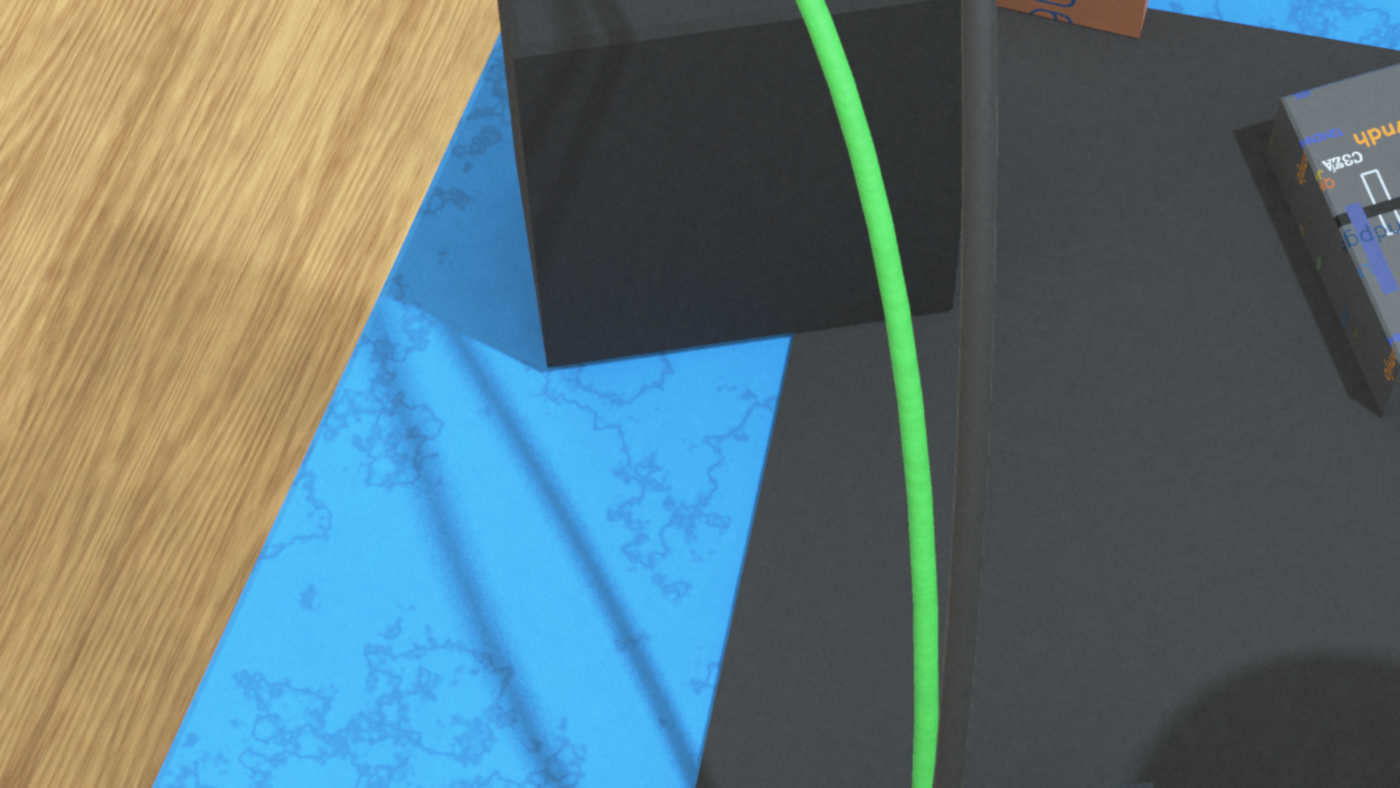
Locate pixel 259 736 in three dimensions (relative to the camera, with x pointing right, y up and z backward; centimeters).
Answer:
(-10.0, -7.8, -86.4)

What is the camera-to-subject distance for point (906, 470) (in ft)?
2.348

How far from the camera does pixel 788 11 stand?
77.1 centimetres

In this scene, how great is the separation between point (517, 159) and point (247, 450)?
893 mm

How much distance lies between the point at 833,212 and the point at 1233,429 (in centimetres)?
11.4

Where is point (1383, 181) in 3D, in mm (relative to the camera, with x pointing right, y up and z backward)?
(159, 49, -886)

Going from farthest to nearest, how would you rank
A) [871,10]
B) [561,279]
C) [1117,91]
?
1. [1117,91]
2. [561,279]
3. [871,10]

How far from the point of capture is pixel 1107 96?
930mm

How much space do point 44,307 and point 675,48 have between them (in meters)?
1.068

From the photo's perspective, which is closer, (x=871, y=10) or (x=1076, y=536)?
(x=871, y=10)

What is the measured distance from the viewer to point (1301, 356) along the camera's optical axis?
2.949 feet

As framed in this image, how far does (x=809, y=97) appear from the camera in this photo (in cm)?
80.1

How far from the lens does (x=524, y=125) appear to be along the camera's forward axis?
31.24 inches

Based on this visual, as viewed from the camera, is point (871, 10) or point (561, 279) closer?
point (871, 10)

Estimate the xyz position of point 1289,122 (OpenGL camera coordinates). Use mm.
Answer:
(139, 64, -895)

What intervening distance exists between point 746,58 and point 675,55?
1.6 cm

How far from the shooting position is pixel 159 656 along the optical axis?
5.646 ft

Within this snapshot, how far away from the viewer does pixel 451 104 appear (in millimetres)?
1843

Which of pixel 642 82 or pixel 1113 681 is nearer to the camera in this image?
pixel 642 82

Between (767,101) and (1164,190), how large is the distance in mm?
154

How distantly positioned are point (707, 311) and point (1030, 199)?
8.9cm

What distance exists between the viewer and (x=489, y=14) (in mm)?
1864

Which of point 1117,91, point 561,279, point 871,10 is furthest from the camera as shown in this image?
point 1117,91
